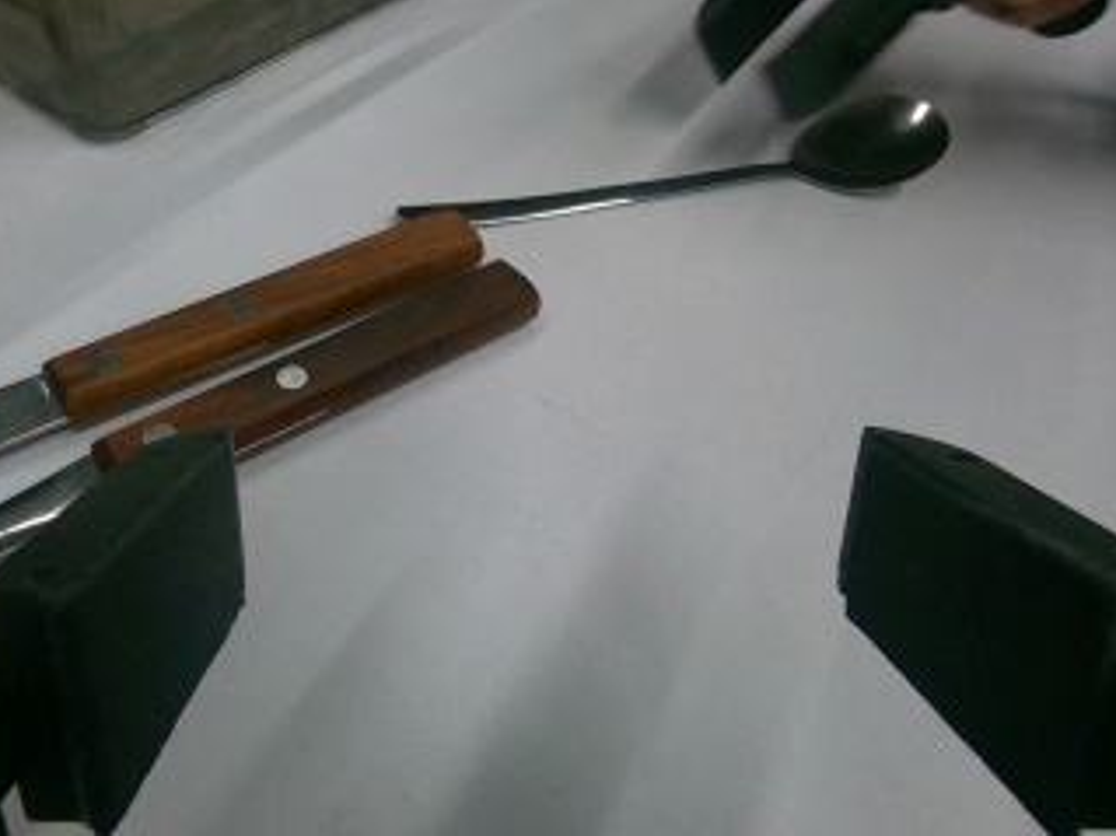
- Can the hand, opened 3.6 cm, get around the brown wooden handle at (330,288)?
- yes
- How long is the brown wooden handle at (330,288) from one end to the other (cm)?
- about 9.7 cm
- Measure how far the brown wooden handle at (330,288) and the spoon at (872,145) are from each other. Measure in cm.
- about 17.7 cm
